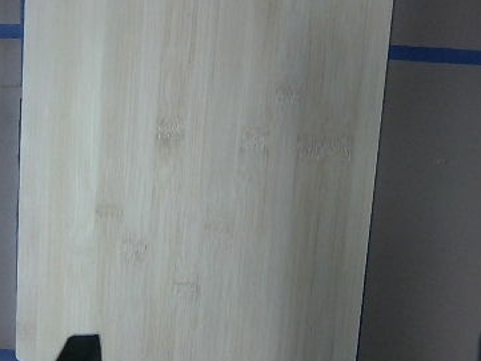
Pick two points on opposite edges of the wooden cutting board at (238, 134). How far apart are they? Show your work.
Actual span ≈ 24.2 cm
Edge pixels: (21, 120), (376, 144)
Span in the image = √((376 − 21)² + (144 − 120)²) = 356 px
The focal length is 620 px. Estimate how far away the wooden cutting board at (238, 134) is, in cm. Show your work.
Distance from the camera = focal length × actual span / span in the image = 620 × 24.2 / 356 = 42.1 cm
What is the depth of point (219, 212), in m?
0.427
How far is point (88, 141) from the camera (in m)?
0.421
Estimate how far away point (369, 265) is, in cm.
43.9
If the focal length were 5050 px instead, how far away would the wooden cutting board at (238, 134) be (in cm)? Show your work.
Distance from the camera = focal length × actual span / span in the image = 5050 × 24.2 / 356 = 343.3 cm
